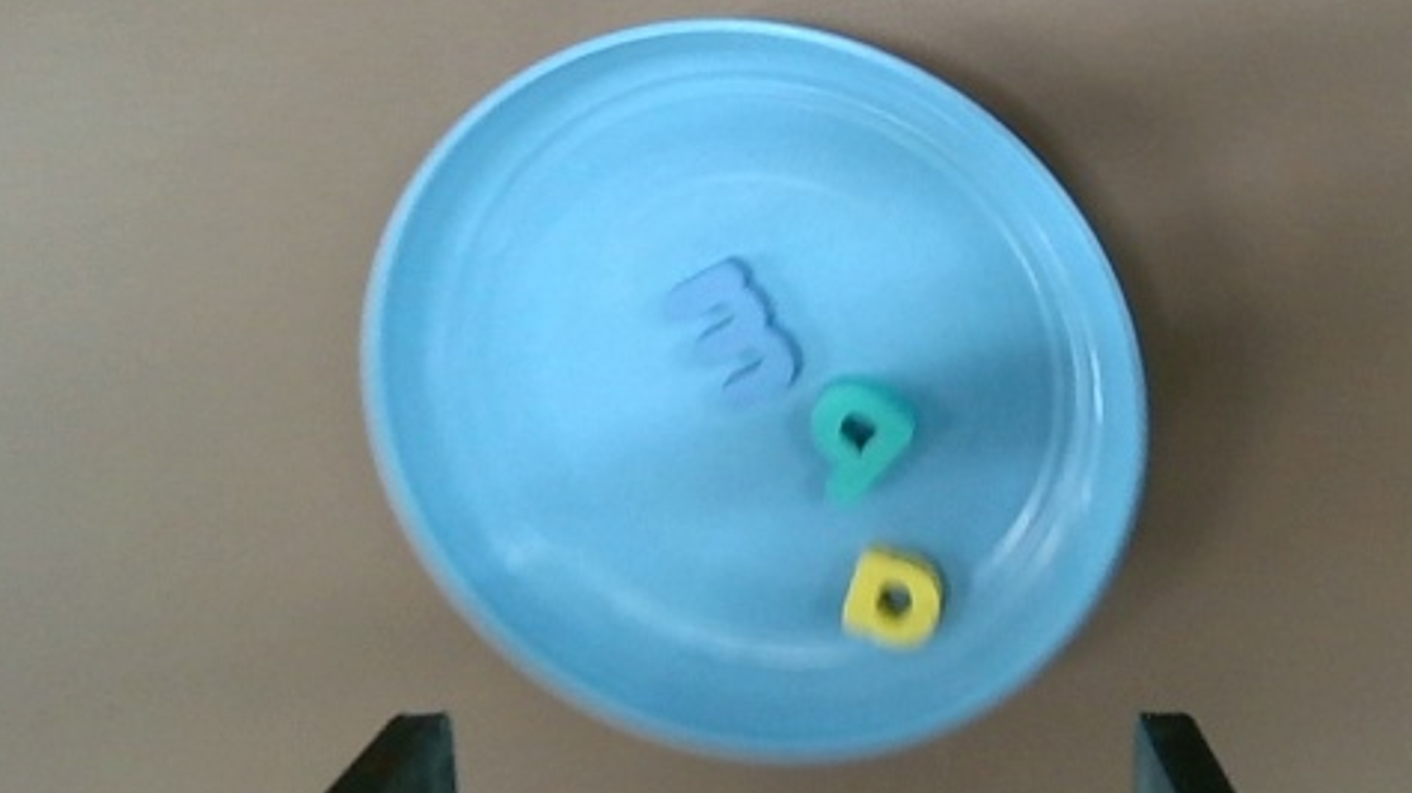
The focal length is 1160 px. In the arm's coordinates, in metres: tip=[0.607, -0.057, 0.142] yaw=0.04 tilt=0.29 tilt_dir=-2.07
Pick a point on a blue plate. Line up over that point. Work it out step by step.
Blue plate: at (700, 224)
Spot straight below the gripper: (912, 368)
Gap right in the image ≈ -0.054 m
Gap up in the image ≈ 0.036 m
Image right, in the arm's axes = (cos(yaw), sin(yaw)) = (cos(0.04), sin(0.04)) = (0.999, 0.040)
Image up, in the arm's axes = (-sin(yaw), cos(yaw)) = (-0.040, 0.999)
Move = gap right × image right + gap up × image up = -0.054 × (0.999, 0.040) + 0.036 × (-0.040, 0.999) = (-0.055, 0.034) m
New position = tip + move = (0.607, -0.057) + (-0.055, 0.034) = (0.552, -0.023) m
Distance to move = √((-0.055)² + 0.034²) = 0.065 m
Lined up before the move (within 0.02 m)? 0.065 ≥ 0.02, so no
